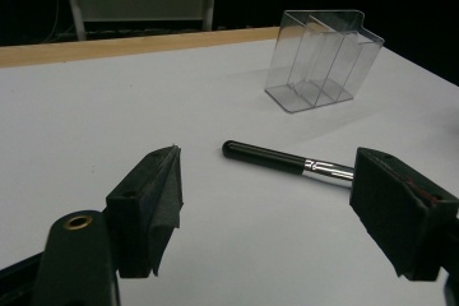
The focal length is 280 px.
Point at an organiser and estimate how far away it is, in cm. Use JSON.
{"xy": [321, 60], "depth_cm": 30.4}
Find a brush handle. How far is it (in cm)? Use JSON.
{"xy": [269, 157], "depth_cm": 26.2}
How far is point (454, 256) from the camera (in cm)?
6.5
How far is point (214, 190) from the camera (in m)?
0.24
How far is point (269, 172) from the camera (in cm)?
26.6
